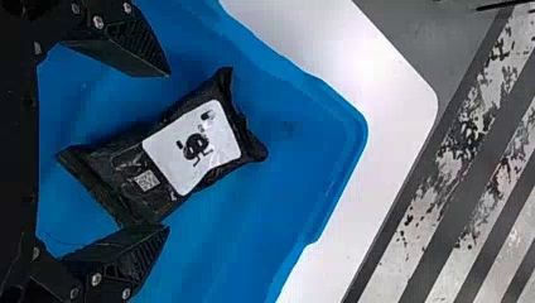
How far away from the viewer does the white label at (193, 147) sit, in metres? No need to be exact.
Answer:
0.21 m.
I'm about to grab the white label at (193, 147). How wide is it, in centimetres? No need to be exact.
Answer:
6 cm.
